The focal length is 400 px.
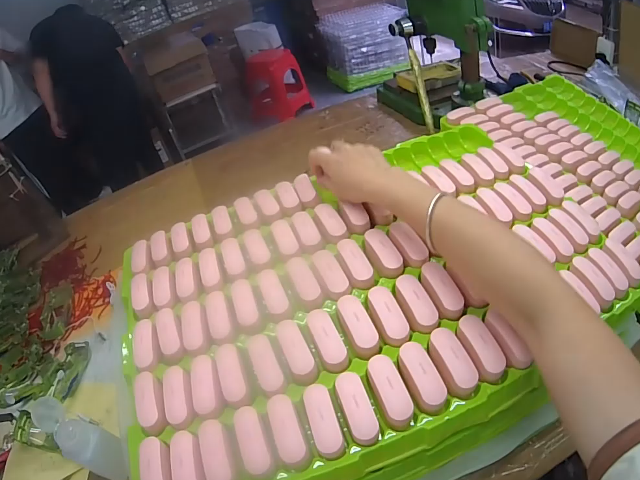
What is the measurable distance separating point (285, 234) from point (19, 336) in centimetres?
54.7

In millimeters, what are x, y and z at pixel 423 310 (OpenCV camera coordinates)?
(96, 63, 358)

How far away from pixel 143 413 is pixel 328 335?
19.0cm

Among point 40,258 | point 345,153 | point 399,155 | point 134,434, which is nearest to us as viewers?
point 134,434

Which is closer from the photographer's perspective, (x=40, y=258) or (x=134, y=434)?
(x=134, y=434)

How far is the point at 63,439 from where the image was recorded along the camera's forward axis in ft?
1.084

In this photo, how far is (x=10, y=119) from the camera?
175.4 centimetres

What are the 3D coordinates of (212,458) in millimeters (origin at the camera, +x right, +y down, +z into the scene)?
(-85, 181, 288)

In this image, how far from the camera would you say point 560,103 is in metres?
0.704

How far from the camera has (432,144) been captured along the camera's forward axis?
0.592m

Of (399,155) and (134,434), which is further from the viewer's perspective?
(399,155)

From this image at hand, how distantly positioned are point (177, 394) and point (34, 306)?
51.0cm

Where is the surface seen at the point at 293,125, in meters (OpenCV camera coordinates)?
(-0.060, -0.284, 0.965)

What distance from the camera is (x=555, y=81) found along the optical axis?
0.756 m

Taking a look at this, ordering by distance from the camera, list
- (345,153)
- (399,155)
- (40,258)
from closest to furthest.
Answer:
(345,153)
(399,155)
(40,258)

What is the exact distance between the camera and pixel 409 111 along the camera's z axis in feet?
2.816

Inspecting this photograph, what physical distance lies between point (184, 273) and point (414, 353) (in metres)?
0.276

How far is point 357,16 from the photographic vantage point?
8.991ft

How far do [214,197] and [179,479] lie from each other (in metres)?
0.599

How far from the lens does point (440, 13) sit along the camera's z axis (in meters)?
0.692

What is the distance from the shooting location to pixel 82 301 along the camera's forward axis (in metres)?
0.631

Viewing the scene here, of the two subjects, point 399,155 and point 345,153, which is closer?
point 345,153

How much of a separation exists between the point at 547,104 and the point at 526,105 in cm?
5.7
